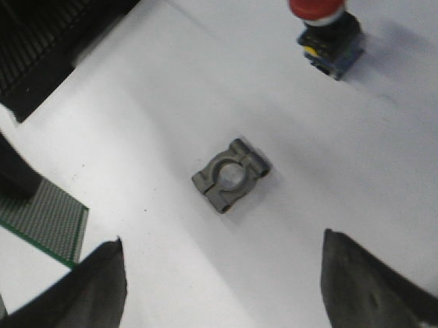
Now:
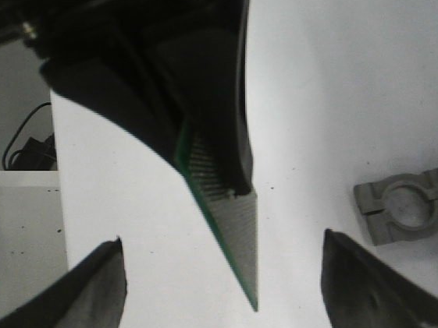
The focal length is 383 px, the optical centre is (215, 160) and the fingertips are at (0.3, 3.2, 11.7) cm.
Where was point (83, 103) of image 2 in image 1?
out of view
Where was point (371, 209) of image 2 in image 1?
[205, 188]
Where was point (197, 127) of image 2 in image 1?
out of view
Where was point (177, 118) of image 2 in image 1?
out of view
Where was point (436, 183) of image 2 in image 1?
[238, 149]
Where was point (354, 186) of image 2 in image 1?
[191, 178]
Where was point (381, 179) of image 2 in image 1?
[206, 165]
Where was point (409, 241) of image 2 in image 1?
[243, 197]
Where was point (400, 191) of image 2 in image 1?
[225, 167]
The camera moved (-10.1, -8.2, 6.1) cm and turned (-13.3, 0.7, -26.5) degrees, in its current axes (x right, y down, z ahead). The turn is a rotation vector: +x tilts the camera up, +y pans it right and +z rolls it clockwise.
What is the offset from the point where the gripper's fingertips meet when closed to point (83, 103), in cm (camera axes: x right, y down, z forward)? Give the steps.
In image 1: out of view, so can't triangulate
Depth ≈ 10.2 cm
Right of the camera = (x - centre x) * depth / focal length = (83 - 215) * 10.2 / 383 = -3.5 cm
Down from the camera = (y - centre y) * depth / focal length = (103 - 160) * 10.2 / 383 = -1.5 cm
From the fingertips = (right, down, depth) - fingertips = (-3.5, -1.5, 10.2) - (0.3, 3.2, 11.7) = (-3.8, -4.7, -1.5) cm
Would closing now pinch that exact spot? no
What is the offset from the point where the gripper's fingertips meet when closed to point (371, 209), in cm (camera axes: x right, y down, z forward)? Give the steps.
In image 1: (205, 188)
Lens distortion: small
With the camera's turn undone = (205, 188) rotated by (13.3, -0.7, 26.5) degrees = (209, 93)
Parallax in x = 209 - 371 = -162 px
Pixels from centre = 209 - 215 = -6 px
Depth = (focal length * move right - pixels from centre * move ahead) / parallax = (383 * (-10.1) - (-6) * 6.1) / (-162) = (-3868.3 - (-36.6)) / (-162) = -3831.7 / (-162) = 23.7 cm
Right of the camera = (x - centre x) * depth / focal length = (371 - 215) * 23.7 / 383 = 9.7 cm
Down from the camera = (y - centre y) * depth / focal length = (209 - 160) * 23.7 / 383 = 3.0 cm
From the fingertips = (right, down, depth) - fingertips = (9.7, 3.0, 23.7) - (0.3, 3.2, 11.7) = (9.4, -0.2, 12.0) cm
Would closing now pinch that exact spot? no
